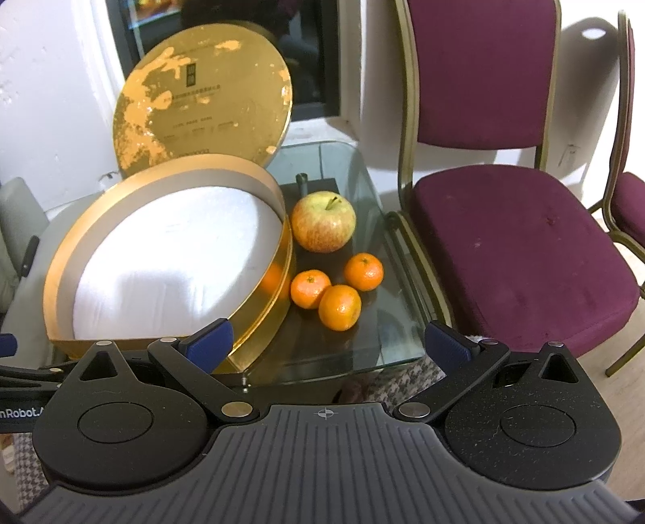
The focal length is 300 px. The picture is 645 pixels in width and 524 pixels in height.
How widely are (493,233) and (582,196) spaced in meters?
0.895

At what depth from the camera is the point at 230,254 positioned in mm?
379

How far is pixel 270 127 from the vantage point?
47.1 centimetres

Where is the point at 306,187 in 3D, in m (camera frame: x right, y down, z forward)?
(-0.042, -0.123, 0.536)

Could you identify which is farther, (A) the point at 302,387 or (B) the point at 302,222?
(B) the point at 302,222

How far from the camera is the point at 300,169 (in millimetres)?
577

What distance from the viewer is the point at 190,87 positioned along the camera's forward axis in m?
0.443

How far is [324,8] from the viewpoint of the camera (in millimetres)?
457

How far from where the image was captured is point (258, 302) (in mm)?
271

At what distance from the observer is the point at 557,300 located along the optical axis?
1.063 feet

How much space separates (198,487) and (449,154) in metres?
0.704

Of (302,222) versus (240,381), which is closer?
(240,381)

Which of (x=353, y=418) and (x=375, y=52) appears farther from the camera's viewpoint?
(x=375, y=52)

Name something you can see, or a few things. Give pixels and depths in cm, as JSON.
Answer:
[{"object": "apple", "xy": [323, 222], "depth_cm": 34.6}, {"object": "white foam insert", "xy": [169, 258], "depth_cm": 38.0}, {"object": "maroon padded chair", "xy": [515, 241], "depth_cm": 39.3}, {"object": "round gold box", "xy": [262, 322], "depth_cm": 28.7}]

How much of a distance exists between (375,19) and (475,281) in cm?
46.1

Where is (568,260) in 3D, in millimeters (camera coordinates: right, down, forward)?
(376, 9, 365)

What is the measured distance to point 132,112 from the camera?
0.440m

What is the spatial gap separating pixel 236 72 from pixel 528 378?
567 millimetres
